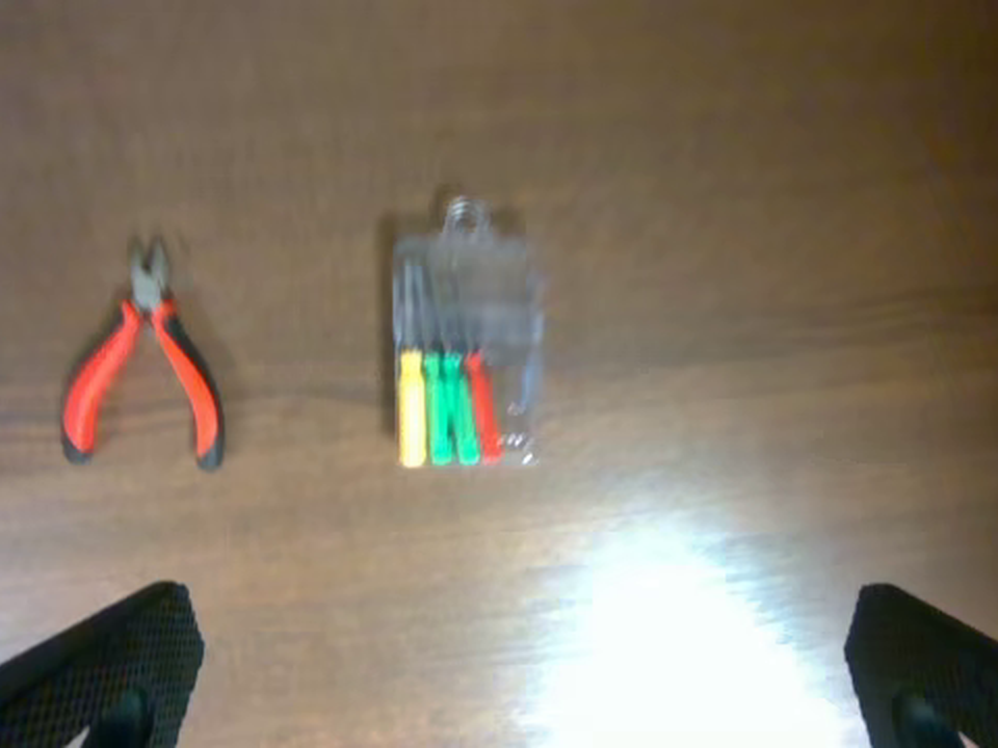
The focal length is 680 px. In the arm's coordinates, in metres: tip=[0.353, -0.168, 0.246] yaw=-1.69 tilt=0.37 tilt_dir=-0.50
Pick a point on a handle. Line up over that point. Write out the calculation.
Handle: at (102, 362)
Where the gripper would land: (452, 398)
Error right in the picture ≈ -0.164 m
Error up in the picture ≈ 0.019 m
Picture right, in the arm's axes = (cos(yaw), sin(yaw)) = (cos(-1.69), sin(-1.69)) = (-0.119, -0.993)
Picture up, in the arm's axes = (-sin(yaw), cos(yaw)) = (0.993, -0.119)
Move = error right · picture right + error up · picture up = -0.164 · (-0.119, -0.993) + 0.019 · (0.993, -0.119) = (0.038, 0.161) m
Target = tip + move = (0.353, -0.168) + (0.038, 0.161) = (0.391, -0.007) m
Length of the move = √(0.038² + 0.161²) = 0.165 m
Lined up before the move (within 0.02 m)? 0.165 ≥ 0.02, so no
